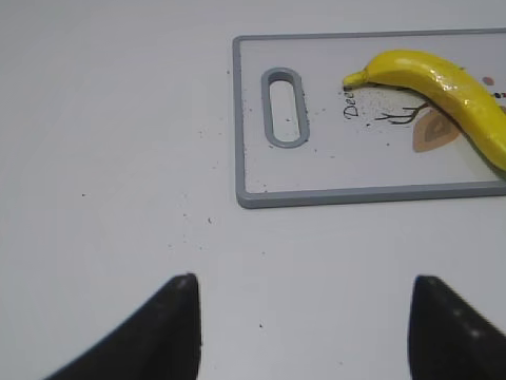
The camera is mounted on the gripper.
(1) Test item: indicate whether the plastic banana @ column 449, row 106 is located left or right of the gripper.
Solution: right
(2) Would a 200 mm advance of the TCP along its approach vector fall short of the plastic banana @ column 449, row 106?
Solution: yes
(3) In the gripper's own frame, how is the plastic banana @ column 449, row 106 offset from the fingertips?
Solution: 137 mm right, 38 mm down and 362 mm forward
